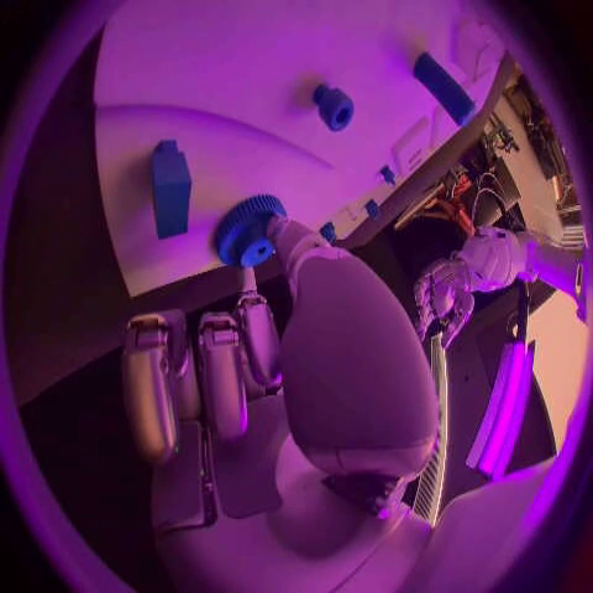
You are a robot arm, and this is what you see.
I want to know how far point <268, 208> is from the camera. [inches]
~4.3 inches
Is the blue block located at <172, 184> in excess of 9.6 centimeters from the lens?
No
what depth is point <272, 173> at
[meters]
~0.096 meters
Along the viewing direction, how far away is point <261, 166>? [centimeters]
~8.6 centimeters
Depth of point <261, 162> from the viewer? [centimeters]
~8.3 centimeters
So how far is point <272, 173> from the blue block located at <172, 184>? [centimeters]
~7.0 centimeters
